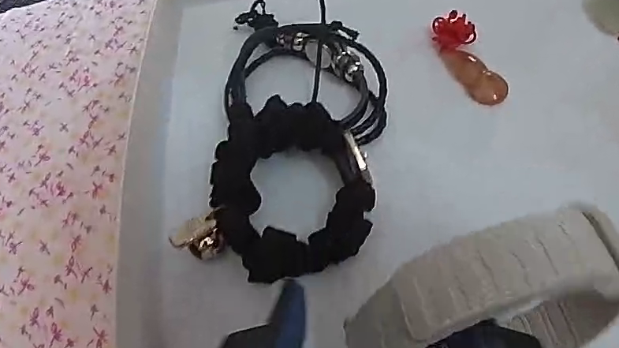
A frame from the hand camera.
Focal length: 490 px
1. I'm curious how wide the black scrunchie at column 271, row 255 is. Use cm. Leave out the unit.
5
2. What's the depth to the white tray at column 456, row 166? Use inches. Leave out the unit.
8
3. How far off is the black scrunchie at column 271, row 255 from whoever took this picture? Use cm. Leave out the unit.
15
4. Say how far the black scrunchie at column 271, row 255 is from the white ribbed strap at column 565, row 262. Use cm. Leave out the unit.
9
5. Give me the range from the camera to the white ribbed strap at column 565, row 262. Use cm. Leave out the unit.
10
